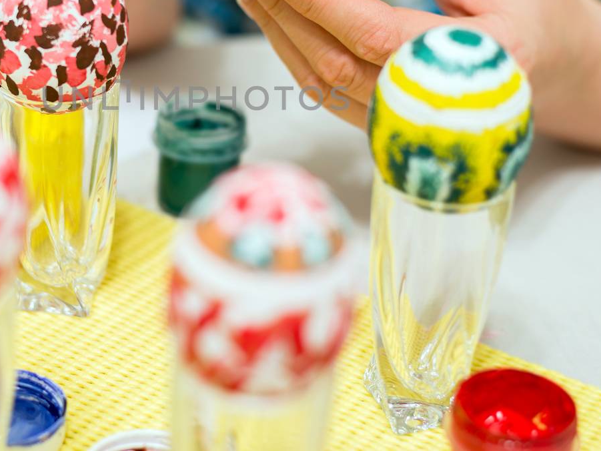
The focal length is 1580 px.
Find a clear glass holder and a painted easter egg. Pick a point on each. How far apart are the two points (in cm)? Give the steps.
Clear glass holder: at (428, 299), depth: about 45.4 cm
Painted easter egg: at (263, 281), depth: about 36.3 cm
Offset across the image: about 5.4 cm
Depth offset = 45.4 - 36.3 = 9.1 cm
Straight-line distance = sqrt(offset across the image^2 + depth offset^2) = sqrt(5.4^2 + 9.1^2) = 10.6 cm
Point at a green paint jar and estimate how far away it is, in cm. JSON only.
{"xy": [195, 150], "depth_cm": 55.3}
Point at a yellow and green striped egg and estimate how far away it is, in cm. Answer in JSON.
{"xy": [449, 117], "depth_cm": 40.7}
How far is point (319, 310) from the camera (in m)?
0.367
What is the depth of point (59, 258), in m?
0.508
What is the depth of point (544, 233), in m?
0.569
